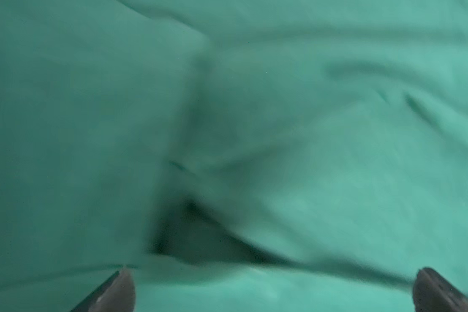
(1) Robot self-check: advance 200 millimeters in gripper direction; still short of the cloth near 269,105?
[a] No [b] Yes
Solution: a
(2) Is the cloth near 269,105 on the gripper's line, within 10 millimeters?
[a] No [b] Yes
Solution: a
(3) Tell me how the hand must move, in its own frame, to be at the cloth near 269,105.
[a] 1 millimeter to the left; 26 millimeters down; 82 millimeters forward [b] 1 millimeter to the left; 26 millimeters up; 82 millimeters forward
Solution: b
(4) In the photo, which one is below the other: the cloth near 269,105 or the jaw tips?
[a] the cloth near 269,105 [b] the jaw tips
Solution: b
